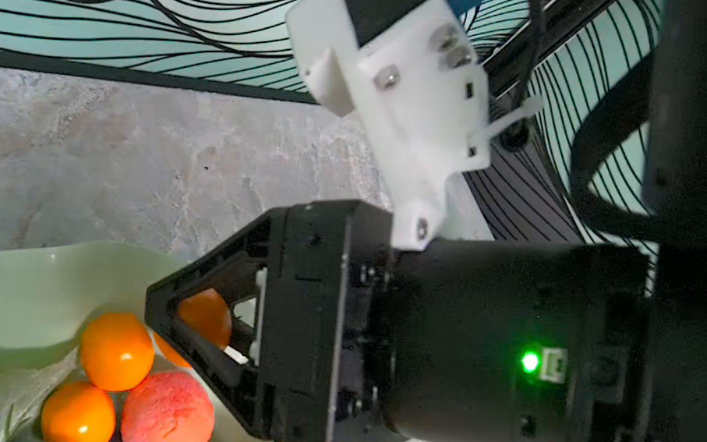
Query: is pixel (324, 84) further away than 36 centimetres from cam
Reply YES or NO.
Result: NO.
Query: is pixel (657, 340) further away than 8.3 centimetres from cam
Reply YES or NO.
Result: YES.
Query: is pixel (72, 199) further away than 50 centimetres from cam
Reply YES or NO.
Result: NO.
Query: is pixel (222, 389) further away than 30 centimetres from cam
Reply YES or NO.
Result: NO.
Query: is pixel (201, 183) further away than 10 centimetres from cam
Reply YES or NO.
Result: YES.
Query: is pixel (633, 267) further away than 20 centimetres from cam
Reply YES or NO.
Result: NO.
